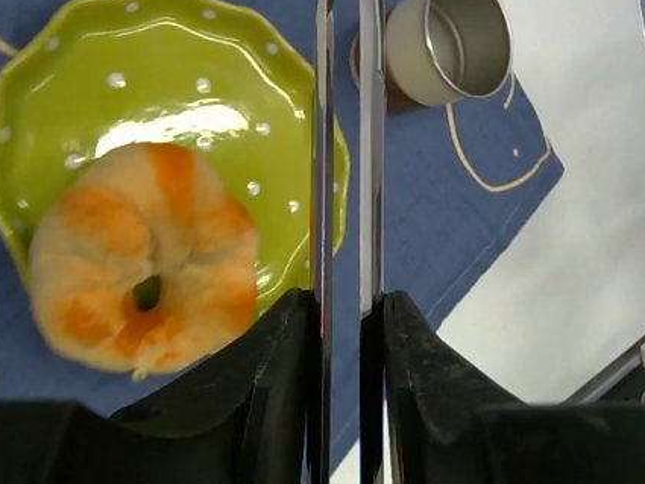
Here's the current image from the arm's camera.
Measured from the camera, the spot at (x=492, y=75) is 0.38m away.
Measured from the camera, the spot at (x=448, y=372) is 0.09m away.
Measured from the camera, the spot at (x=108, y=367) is 0.27m away.
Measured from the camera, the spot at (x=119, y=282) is 0.27m away.
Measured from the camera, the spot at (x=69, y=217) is 0.26m away.
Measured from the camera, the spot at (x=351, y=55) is 0.40m away.
